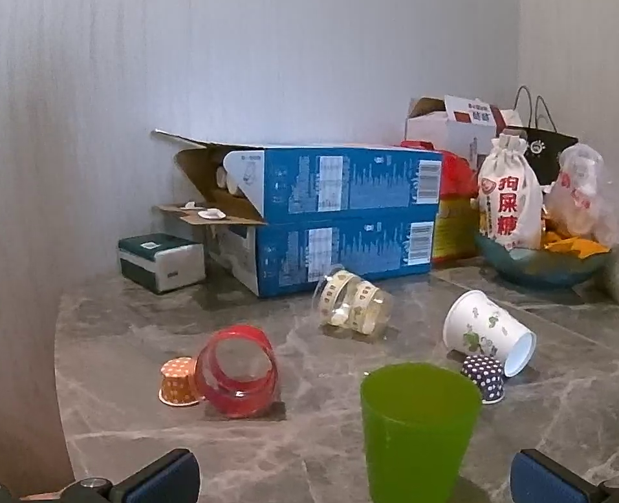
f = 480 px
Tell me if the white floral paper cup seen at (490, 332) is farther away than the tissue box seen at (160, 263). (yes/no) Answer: no
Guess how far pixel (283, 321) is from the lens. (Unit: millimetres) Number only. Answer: 576
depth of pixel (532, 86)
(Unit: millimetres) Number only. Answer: 1116
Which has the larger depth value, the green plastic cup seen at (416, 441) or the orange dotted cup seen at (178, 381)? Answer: orange dotted cup
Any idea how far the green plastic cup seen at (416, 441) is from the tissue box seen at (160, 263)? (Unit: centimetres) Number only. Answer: 51.3
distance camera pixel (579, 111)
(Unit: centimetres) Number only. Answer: 101.0
